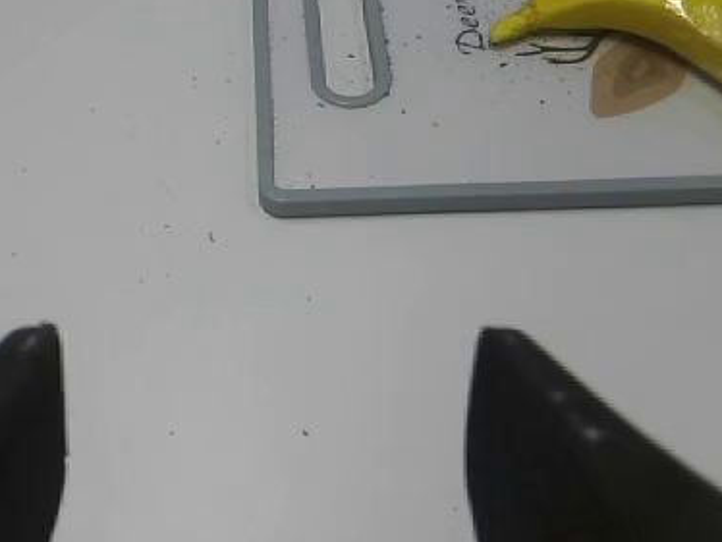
Between the banana at (682, 10) and the cutting board at (390, 112), which lies closer to the gripper fingers? the cutting board
